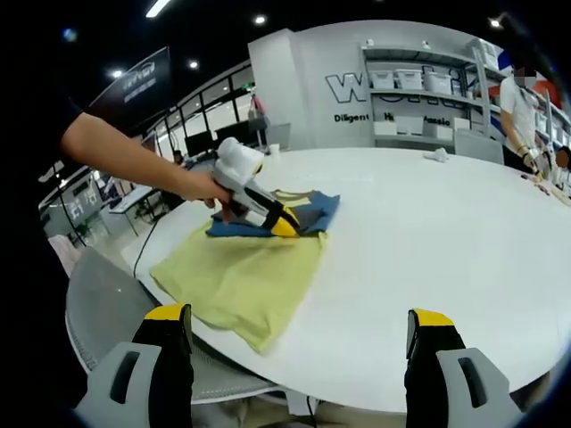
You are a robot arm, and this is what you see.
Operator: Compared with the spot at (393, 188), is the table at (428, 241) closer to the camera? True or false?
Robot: True.
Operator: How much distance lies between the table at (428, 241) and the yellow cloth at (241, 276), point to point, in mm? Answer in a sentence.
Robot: The 3D distance between the table at (428, 241) and the yellow cloth at (241, 276) comes to 339 mm.
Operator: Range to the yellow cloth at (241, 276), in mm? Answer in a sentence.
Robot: Seen from the camera, the yellow cloth at (241, 276) lies at a depth of 298 mm.
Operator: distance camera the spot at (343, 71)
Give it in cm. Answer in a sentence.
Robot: Seen from the camera, the spot at (343, 71) lies at a depth of 199.7 cm.
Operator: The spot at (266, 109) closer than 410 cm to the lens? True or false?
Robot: True.
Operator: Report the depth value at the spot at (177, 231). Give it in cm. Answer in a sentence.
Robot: The camera is separated from the spot at (177, 231) by 50.4 cm.
